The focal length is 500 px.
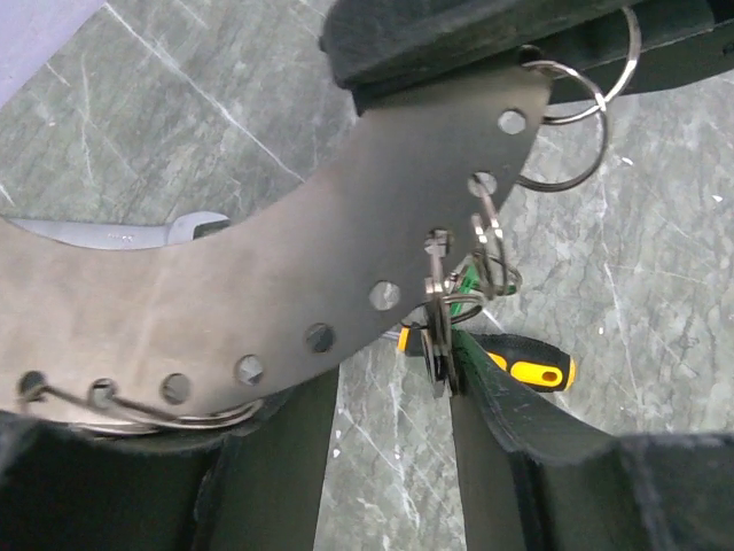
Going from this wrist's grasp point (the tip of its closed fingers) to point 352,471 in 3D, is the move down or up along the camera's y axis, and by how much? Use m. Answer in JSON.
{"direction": "down", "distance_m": 0.095}

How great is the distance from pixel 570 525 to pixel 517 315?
27.3 centimetres

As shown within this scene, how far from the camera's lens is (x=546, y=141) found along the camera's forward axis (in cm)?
34.9

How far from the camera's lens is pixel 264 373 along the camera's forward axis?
7.5 centimetres

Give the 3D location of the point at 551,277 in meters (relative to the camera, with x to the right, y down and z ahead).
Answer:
(0.121, 0.001, 0.315)

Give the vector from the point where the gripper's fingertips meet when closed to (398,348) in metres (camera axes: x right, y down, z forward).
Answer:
(0.012, 0.027, 0.158)

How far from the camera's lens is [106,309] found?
7.9cm

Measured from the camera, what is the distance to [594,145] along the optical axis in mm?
346

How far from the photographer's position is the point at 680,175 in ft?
1.092

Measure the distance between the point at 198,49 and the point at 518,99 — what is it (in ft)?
1.263

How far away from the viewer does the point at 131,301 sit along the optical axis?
79mm

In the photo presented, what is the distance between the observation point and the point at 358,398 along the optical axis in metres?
0.300

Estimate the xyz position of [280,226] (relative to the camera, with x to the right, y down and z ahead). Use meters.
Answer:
(-0.013, -0.008, 0.078)

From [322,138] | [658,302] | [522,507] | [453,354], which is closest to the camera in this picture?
[522,507]

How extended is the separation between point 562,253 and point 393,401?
5.81 inches

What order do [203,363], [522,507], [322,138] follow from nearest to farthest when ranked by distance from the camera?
1. [522,507]
2. [203,363]
3. [322,138]

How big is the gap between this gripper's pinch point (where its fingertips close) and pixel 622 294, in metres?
0.224

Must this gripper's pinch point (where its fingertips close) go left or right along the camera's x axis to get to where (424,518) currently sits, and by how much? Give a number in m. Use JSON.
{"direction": "right", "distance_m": 0.025}

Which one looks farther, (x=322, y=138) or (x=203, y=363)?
(x=322, y=138)

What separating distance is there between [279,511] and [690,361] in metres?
0.298

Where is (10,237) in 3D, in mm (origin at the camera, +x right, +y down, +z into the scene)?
(-56, -6, 84)

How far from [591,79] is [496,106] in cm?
1.9

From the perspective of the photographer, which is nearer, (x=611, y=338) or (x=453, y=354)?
(x=453, y=354)

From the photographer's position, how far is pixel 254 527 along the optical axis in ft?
0.245

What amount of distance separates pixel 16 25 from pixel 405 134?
17.77 inches

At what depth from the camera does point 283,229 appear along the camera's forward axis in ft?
0.256
